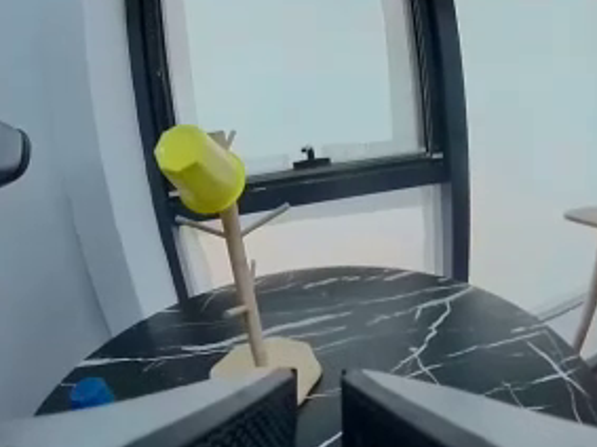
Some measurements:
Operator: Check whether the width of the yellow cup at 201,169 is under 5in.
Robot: yes
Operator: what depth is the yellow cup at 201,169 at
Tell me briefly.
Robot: From where the picture was taken, the yellow cup at 201,169 is about 10.3in away.
